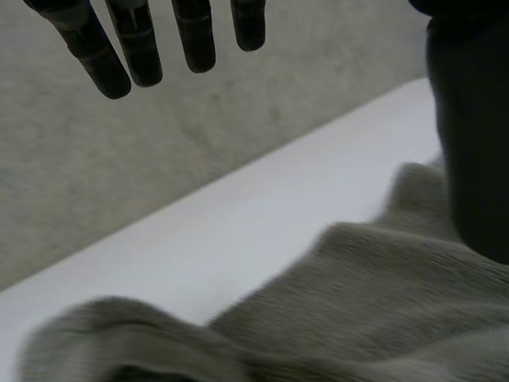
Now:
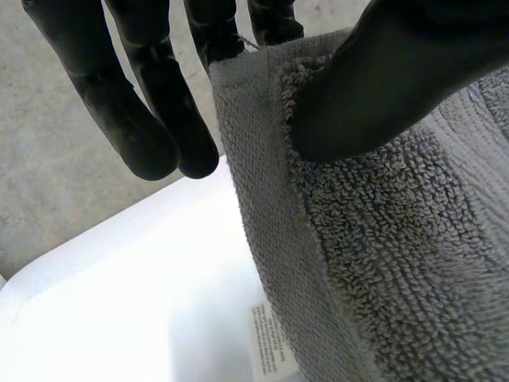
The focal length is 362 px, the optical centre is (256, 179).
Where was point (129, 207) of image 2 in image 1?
[16, 284]
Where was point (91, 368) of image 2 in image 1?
out of view
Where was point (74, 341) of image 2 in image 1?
out of view
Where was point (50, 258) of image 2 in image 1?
out of view
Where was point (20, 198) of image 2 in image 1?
out of view
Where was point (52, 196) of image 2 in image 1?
out of view
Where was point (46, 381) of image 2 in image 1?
out of view
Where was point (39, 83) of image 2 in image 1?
out of view
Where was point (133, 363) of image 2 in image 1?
out of view
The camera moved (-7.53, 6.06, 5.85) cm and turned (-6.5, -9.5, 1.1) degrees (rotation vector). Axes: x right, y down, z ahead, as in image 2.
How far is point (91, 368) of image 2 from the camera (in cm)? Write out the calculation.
Match in image 1: out of view, so can't triangulate
Depth ≈ 29.5 cm
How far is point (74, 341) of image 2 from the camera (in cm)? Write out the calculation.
Match in image 1: out of view, so can't triangulate
Depth ≈ 33.7 cm
